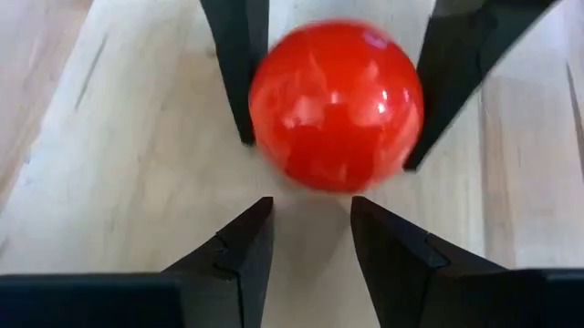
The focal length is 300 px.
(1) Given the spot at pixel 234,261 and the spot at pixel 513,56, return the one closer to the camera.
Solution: The spot at pixel 234,261.
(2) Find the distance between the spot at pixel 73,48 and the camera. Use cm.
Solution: Around 12.6 centimeters.
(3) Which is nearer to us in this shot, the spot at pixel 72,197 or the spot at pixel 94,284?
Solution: The spot at pixel 94,284.
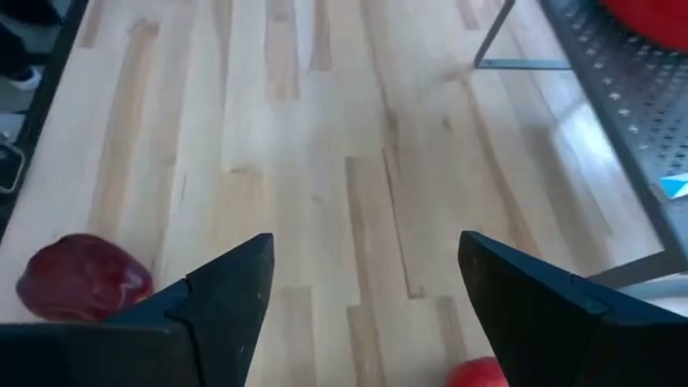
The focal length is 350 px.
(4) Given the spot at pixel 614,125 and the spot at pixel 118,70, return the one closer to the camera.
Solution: The spot at pixel 614,125.
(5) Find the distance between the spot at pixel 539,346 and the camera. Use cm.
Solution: Around 7.1 centimeters.
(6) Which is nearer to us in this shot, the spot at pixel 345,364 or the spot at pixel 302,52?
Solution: The spot at pixel 345,364.
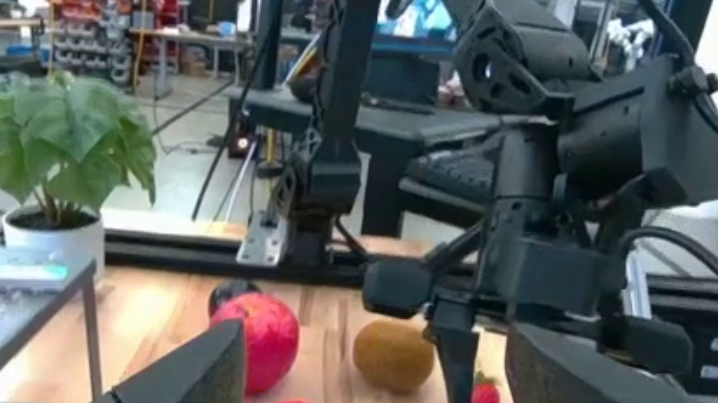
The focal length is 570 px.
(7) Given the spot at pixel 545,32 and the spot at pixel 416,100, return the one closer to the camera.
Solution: The spot at pixel 545,32.
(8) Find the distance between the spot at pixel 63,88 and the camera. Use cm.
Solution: Around 50.6 centimeters.
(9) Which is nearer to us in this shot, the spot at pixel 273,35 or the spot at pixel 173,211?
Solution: The spot at pixel 273,35.
